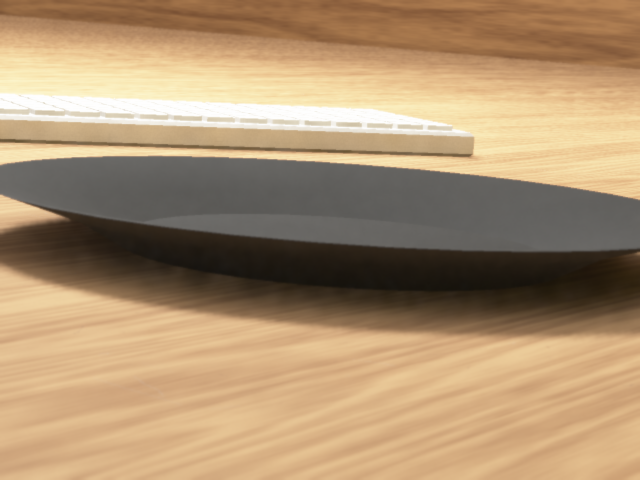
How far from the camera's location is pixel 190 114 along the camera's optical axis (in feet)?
3.339

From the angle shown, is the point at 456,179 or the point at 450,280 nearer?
the point at 450,280

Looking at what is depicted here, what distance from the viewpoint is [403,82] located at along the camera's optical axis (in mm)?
1962

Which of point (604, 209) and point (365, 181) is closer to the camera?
point (604, 209)

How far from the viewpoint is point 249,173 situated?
0.733 meters

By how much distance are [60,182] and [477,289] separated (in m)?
0.169

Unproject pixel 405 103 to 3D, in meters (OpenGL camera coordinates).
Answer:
(0.072, 0.114, -1.573)

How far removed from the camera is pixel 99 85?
1.529 meters

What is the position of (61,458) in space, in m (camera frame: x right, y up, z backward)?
(-0.047, -0.040, -0.342)

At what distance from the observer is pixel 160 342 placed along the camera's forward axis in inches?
18.06

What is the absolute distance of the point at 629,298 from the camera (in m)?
0.581

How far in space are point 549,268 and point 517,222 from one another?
120mm

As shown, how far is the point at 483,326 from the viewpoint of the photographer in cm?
51.3

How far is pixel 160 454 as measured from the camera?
350 millimetres

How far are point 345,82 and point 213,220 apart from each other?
1.214 meters

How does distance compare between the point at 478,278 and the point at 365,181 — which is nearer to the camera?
the point at 478,278

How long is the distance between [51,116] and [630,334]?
51.9cm
